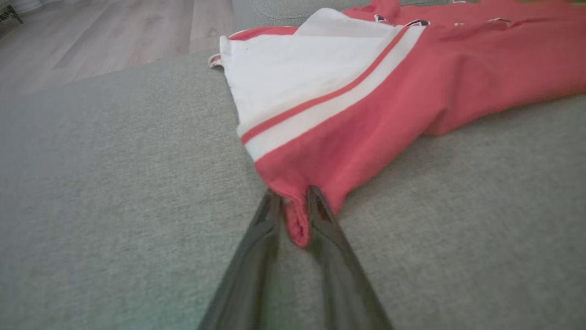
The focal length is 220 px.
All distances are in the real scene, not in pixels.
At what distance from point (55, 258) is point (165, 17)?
180.2cm

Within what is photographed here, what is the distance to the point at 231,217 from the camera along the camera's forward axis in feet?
0.305

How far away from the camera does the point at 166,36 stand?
118.5cm

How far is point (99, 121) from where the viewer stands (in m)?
0.145

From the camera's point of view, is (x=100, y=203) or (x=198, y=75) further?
(x=198, y=75)

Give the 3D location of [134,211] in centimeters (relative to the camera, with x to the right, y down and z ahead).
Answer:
(-7.0, 1.6, 9.7)

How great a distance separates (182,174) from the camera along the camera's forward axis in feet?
0.358

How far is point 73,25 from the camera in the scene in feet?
4.712

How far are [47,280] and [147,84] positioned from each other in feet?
0.488

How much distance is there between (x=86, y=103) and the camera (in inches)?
6.46

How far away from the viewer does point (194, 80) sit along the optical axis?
170mm

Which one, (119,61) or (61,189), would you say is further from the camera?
(119,61)

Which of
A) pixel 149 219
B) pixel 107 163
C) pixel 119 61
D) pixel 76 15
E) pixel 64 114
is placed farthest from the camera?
pixel 76 15

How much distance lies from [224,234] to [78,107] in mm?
171

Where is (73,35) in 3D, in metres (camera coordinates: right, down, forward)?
(-1.391, -0.880, 1.323)

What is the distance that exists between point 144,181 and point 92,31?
192.4 cm

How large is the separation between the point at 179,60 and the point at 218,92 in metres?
0.081

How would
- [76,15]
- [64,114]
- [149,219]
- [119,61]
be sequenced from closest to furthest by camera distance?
[149,219] < [64,114] < [119,61] < [76,15]

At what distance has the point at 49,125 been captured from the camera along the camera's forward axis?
149 mm

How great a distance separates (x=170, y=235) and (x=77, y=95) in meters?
0.177

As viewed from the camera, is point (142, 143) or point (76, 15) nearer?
point (142, 143)

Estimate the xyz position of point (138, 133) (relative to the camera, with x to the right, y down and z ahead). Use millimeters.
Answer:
(-92, -25, 131)

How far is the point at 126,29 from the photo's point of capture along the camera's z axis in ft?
4.256
